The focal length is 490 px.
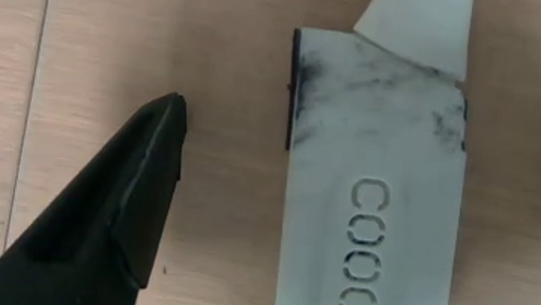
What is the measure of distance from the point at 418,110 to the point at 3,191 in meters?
0.109

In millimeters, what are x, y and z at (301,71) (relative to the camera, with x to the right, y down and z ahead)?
(8, -19, 114)

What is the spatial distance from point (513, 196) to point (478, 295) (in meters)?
0.028

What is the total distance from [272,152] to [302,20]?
3.5 centimetres

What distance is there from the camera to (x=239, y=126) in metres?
0.131

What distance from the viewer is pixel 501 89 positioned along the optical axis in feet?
0.405

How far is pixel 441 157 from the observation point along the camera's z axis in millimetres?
111

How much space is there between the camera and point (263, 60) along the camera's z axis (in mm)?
129

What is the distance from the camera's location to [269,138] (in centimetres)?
13.0

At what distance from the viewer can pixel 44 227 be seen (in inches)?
3.35

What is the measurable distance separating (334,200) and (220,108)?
4.0cm

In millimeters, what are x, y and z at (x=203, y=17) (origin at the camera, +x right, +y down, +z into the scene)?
(-17, -35, 130)

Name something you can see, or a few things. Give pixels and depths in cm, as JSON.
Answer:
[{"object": "white knife", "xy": [379, 223], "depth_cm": 11.3}]

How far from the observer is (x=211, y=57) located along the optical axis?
13.1cm

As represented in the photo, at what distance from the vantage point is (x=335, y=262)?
115 millimetres
